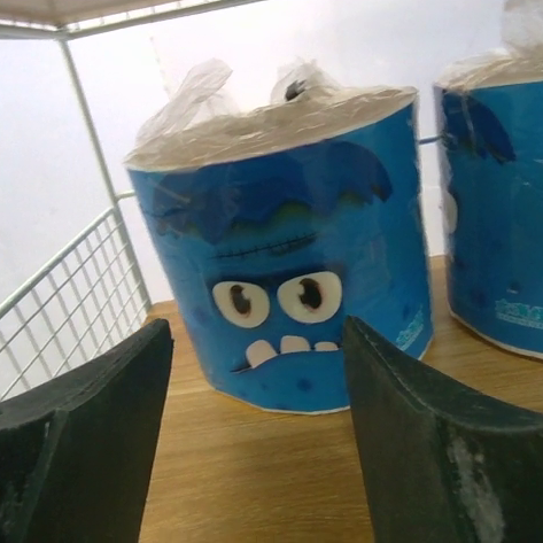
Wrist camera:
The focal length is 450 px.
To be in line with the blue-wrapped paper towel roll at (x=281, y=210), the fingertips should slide 0.9 cm right.
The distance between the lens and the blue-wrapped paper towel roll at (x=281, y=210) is 13.0 cm.
